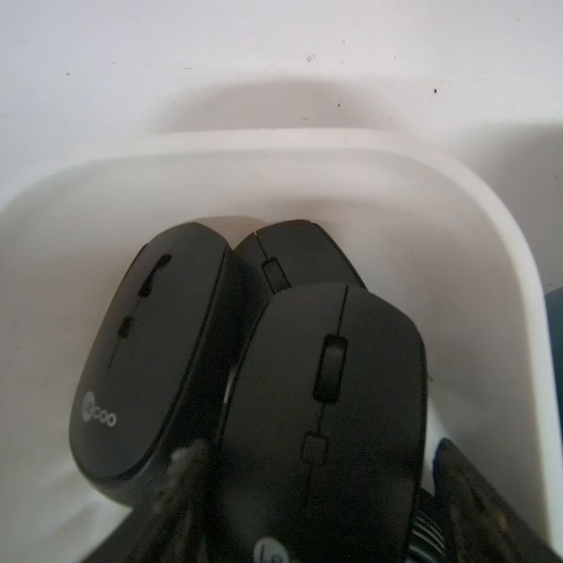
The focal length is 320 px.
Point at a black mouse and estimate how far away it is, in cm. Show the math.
Pixel: (323, 432)
Edges: (226, 414), (423, 445)
Span in the image = √((423 - 226)² + (445 - 414)²) = 199 px
True span ≈ 5.4 cm
Distance = focal length · true span / span in the image = 320 · 5.4 / 199 = 8.7 cm
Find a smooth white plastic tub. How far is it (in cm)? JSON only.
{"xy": [0, 499], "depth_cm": 9.4}
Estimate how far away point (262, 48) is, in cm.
16.6
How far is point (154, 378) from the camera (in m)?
0.101
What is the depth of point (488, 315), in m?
0.093
